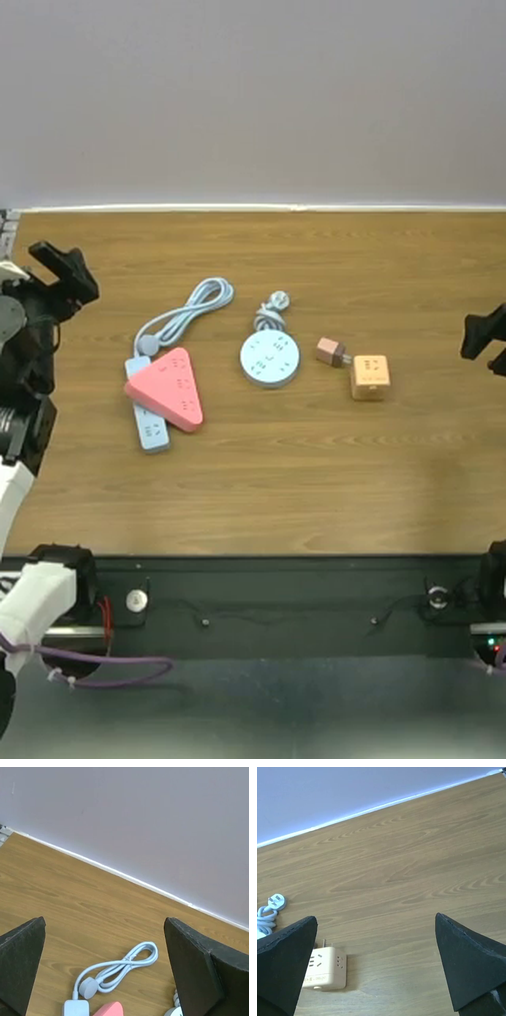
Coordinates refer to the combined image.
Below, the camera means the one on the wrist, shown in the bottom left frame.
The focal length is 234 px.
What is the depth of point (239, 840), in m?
0.559
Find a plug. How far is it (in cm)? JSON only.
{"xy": [89, 988], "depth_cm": 41.9}
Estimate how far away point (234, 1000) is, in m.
0.067
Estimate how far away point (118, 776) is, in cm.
49.9
